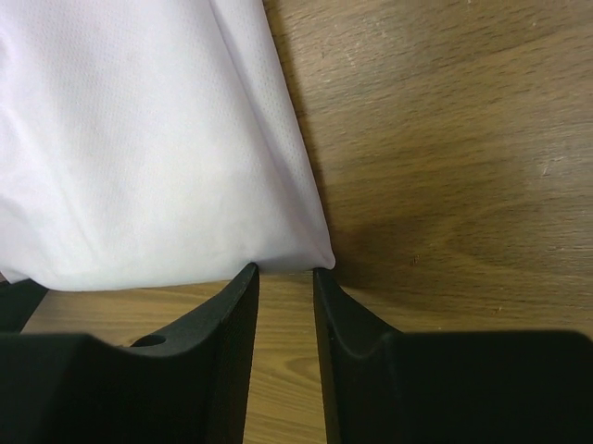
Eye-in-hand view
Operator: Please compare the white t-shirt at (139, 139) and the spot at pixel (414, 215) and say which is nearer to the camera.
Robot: the spot at pixel (414, 215)
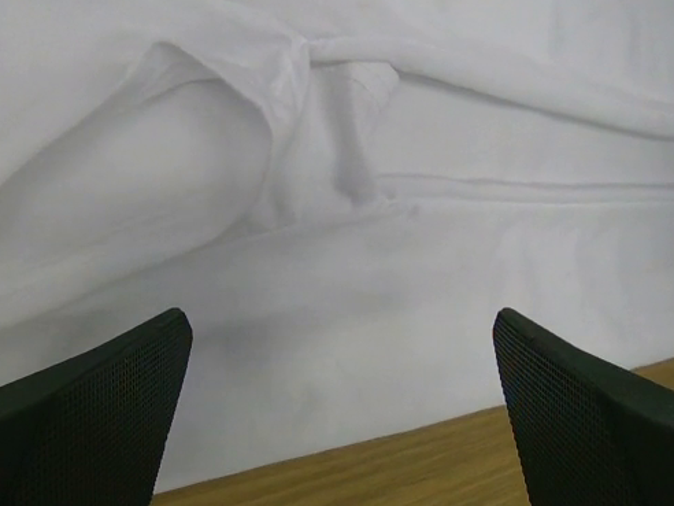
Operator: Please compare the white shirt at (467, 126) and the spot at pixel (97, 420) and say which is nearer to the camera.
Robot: the spot at pixel (97, 420)
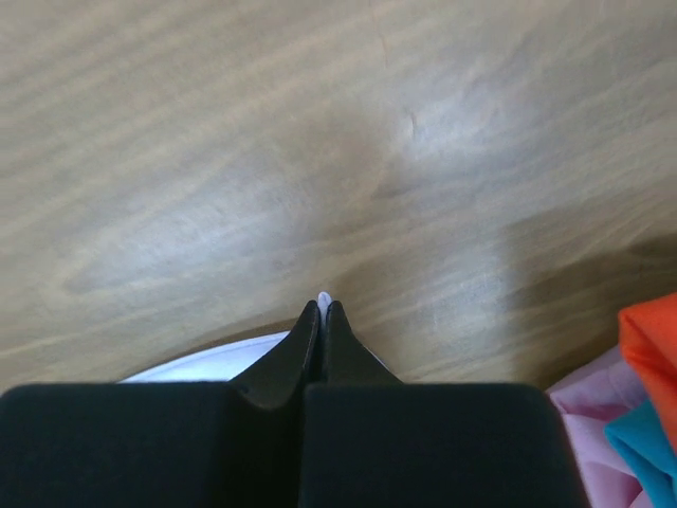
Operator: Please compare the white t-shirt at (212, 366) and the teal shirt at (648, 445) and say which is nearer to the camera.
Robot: the teal shirt
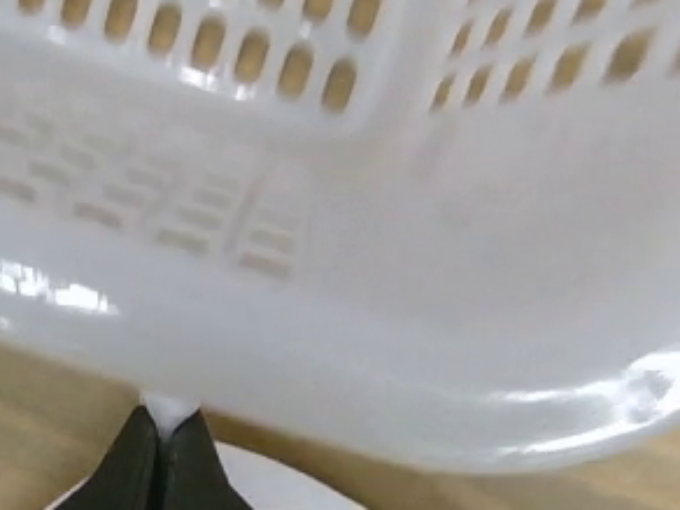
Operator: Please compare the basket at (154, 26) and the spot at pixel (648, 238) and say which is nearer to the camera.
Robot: the spot at pixel (648, 238)
